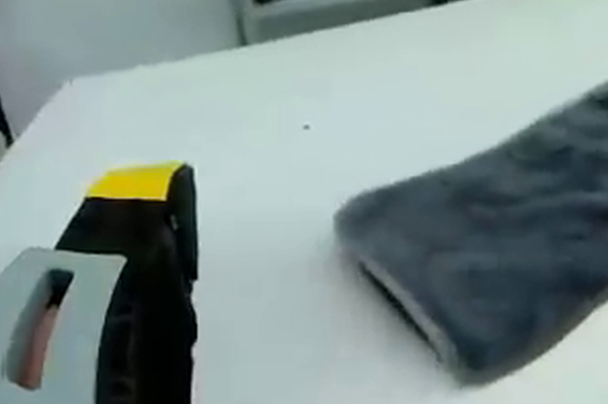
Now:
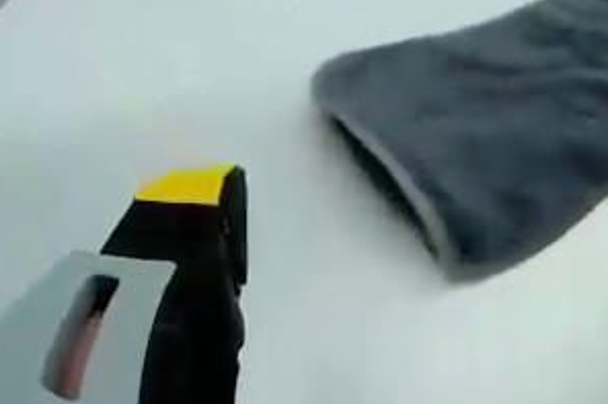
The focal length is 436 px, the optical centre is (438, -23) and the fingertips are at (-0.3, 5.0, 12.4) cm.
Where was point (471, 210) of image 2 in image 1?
[477, 336]
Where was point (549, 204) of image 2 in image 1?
[546, 322]
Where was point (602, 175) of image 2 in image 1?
[596, 289]
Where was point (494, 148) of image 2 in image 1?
[497, 279]
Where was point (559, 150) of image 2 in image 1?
[556, 275]
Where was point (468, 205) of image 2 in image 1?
[474, 332]
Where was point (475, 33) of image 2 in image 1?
[480, 163]
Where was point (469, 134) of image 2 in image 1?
[475, 267]
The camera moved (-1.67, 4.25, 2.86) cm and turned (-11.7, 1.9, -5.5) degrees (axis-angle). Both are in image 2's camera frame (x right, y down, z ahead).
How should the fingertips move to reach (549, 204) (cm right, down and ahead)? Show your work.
Match in image 1: (546, 322)
Lens distortion: too large to triangulate
Depth: about 17.5 cm
Right of the camera: about 5.0 cm
Down from the camera: about 10.3 cm
From the fingertips = (right, down, depth) - fingertips = (5.0, 10.3, 17.5) - (-0.3, 5.0, 12.4) = (5.3, 5.3, 5.1) cm
Between the fingers? no
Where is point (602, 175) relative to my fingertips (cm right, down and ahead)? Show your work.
Match in image 1: (596, 289)
Lens distortion: too large to triangulate
Depth: about 19.1 cm
Right of the camera: about 8.2 cm
Down from the camera: about 9.9 cm
From the fingertips = (right, down, depth) - fingertips = (8.2, 9.9, 19.1) - (-0.3, 5.0, 12.4) = (8.5, 4.9, 6.7) cm
Between the fingers? no
